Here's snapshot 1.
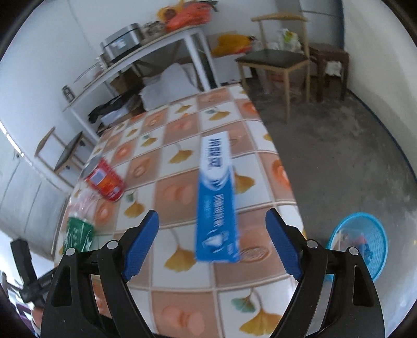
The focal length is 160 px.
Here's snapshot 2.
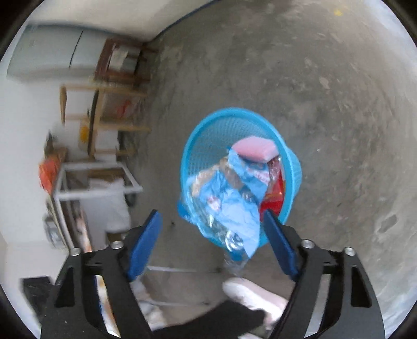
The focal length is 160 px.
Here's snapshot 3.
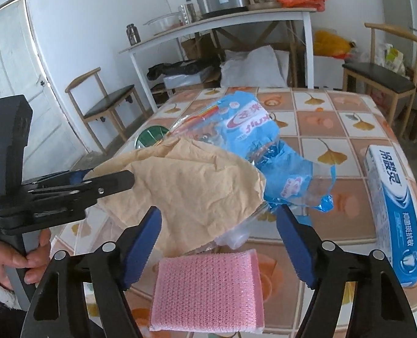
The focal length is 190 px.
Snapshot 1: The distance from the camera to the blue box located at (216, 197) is 189 mm.
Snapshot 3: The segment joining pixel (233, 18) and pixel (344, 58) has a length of 1113 mm.
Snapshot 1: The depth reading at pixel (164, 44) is 585 mm.
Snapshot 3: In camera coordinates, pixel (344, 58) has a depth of 1035 mm.
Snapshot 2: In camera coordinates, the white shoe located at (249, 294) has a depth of 405 mm.
